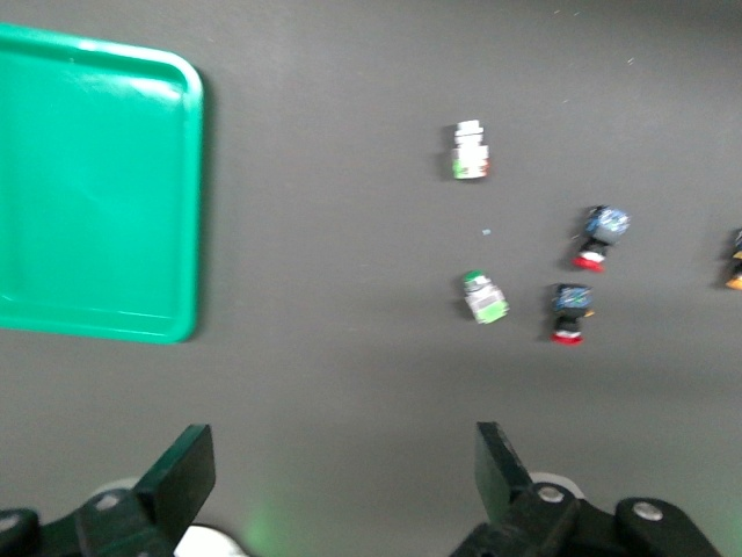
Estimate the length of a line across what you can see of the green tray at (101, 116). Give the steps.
Physical size ~ 33.3 cm
Edge pixels: (93, 336), (102, 41)
Size in the image = sqrt((102 - 93)**2 + (336 - 41)**2) = 295 px
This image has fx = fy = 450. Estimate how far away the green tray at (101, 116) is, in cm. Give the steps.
Distance from the camera = focal length * physical size / size in the image = 450 * 33.3 / 295 = 50.8 cm
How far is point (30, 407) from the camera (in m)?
0.594
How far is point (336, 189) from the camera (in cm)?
54.0
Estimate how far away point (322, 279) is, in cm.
56.8
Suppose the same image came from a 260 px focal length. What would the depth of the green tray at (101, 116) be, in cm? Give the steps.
Distance from the camera = focal length * physical size / size in the image = 260 * 33.3 / 295 = 29.3 cm
